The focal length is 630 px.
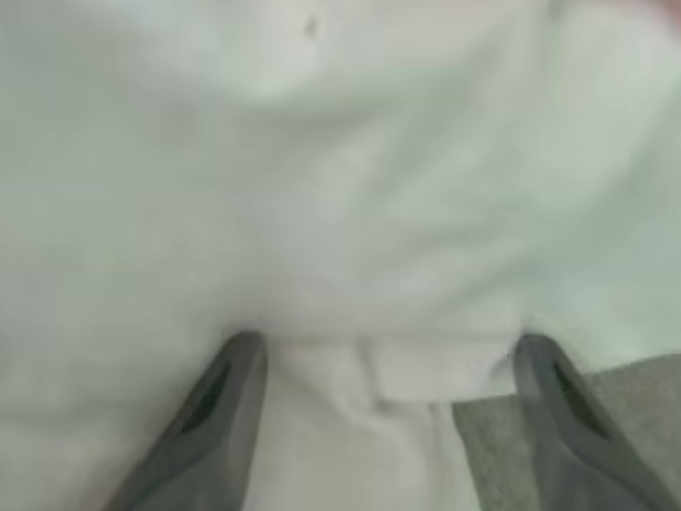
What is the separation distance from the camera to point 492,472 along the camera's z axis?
0.117 m

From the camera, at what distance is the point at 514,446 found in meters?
0.115

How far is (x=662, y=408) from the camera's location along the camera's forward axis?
0.127 meters

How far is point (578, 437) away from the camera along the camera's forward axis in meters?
0.077

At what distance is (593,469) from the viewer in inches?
2.84
